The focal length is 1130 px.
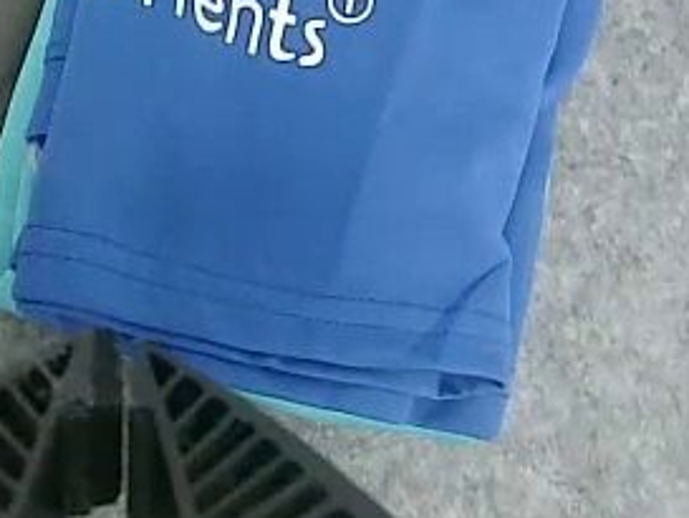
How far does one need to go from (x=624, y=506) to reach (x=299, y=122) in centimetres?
18.4

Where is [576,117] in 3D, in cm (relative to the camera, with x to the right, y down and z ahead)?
(8.1, -5.0, 41.1)

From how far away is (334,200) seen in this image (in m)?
0.295

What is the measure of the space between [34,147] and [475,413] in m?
0.134

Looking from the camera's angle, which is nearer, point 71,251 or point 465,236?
point 71,251

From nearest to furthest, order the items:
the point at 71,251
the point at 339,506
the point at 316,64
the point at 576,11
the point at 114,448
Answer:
the point at 339,506 < the point at 114,448 < the point at 71,251 < the point at 316,64 < the point at 576,11

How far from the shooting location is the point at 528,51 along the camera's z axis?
32.0 cm

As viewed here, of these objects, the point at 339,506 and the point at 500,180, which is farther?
the point at 500,180

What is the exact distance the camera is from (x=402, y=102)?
304 millimetres

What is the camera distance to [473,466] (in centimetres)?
36.8

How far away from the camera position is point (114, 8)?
0.269 m

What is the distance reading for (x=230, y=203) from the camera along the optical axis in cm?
28.3

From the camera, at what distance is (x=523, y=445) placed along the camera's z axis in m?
0.379

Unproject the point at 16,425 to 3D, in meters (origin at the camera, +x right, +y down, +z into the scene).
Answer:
(-0.035, 0.018, 0.118)

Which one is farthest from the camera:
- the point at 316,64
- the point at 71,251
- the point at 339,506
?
the point at 316,64

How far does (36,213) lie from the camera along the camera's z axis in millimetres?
256

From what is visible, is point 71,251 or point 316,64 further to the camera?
point 316,64

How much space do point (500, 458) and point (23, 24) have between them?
0.654 feet

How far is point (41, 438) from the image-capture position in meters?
0.113

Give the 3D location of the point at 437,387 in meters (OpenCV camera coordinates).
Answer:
(0.024, 0.033, 0.303)

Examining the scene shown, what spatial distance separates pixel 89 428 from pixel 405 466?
24.2 centimetres

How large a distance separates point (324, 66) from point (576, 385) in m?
0.153
